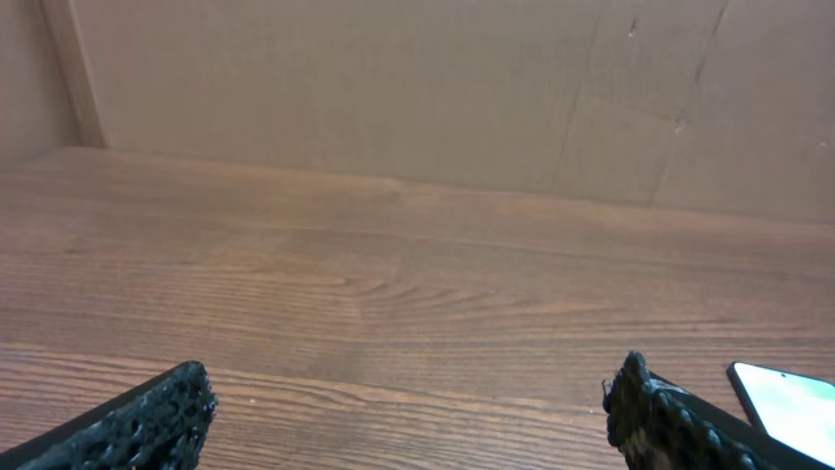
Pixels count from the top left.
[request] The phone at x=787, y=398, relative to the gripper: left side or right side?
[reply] Right.
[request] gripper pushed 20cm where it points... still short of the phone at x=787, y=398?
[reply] No.
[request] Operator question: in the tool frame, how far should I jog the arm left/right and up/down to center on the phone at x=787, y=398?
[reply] Right: 27.1cm and down: 17.1cm.
